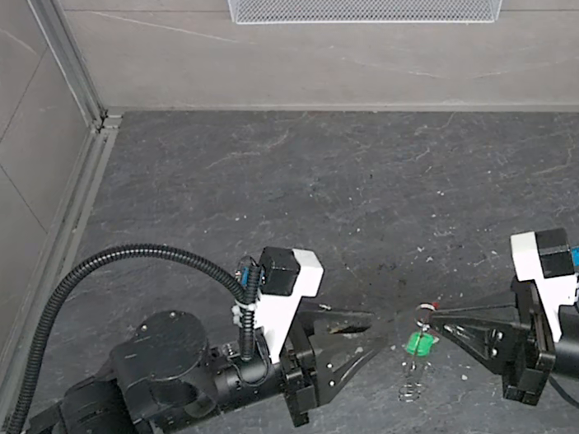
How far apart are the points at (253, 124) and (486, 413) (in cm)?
68.1
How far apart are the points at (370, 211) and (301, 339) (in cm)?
57.0
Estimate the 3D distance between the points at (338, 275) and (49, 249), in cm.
53.6
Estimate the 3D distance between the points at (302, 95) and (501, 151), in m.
0.417
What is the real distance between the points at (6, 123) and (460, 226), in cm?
77.5
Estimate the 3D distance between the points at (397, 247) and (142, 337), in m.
0.626
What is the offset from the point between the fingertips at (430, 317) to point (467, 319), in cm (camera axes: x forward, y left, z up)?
-1.7, -3.1, 0.2
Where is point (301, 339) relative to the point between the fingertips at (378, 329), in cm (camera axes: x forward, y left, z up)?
-5.6, 6.8, 0.6
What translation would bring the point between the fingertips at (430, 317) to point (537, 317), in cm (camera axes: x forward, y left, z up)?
-2.1, -9.2, 0.6
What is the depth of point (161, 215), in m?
1.070
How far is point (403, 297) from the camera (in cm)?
97.1
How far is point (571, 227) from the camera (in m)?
1.056
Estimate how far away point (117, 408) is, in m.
0.486
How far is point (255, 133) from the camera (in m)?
1.196
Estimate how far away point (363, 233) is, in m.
1.046
